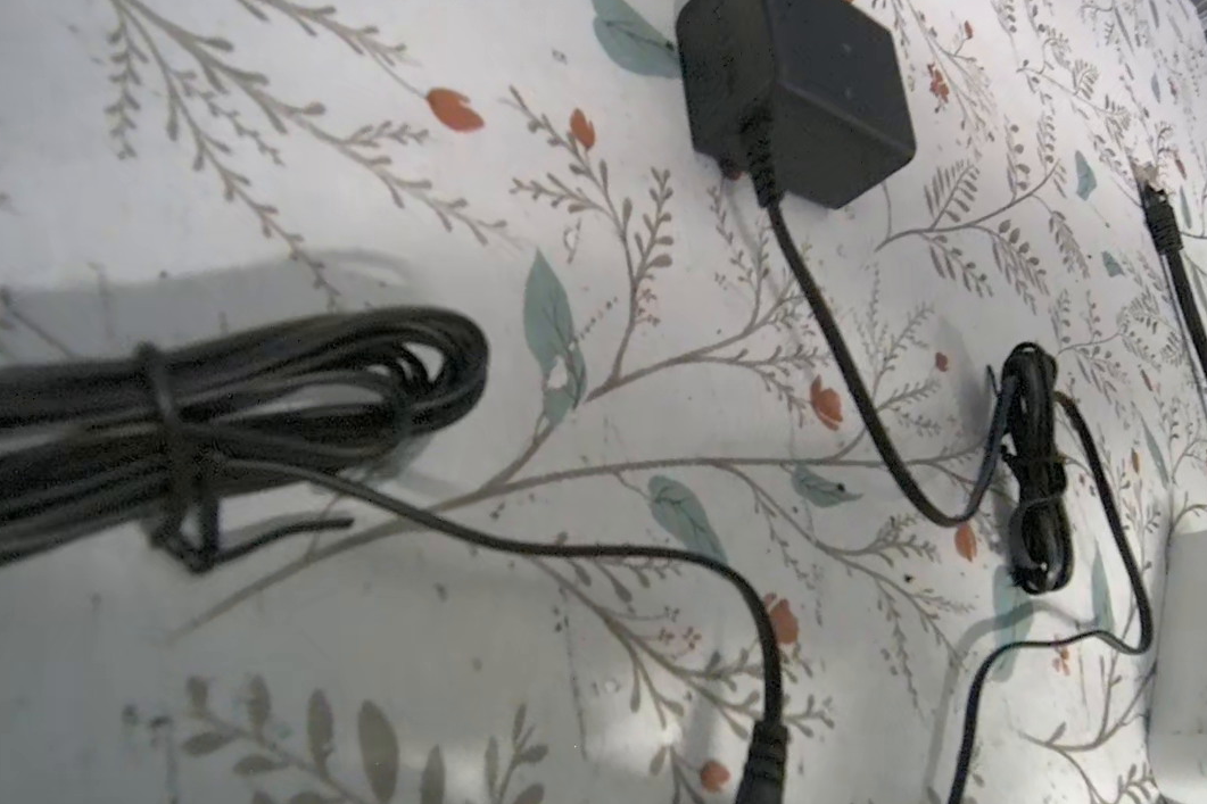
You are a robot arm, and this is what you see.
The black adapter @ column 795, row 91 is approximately 2.4 inches in width.
